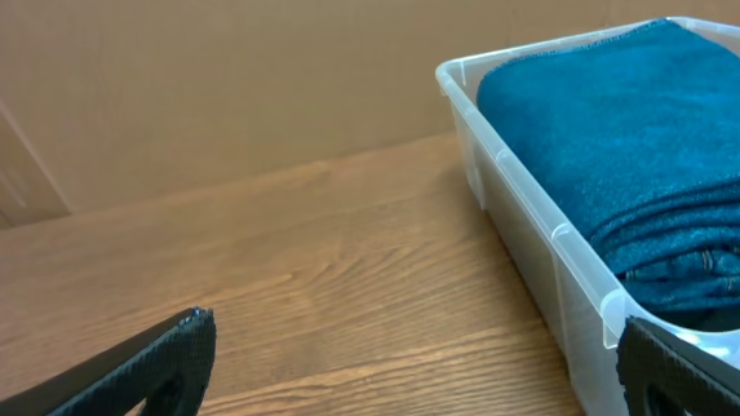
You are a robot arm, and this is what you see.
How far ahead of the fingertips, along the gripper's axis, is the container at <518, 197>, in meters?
0.124 meters
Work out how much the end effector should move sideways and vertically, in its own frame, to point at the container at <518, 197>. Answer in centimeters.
right by 5.4 centimeters, then down by 3.0 centimeters
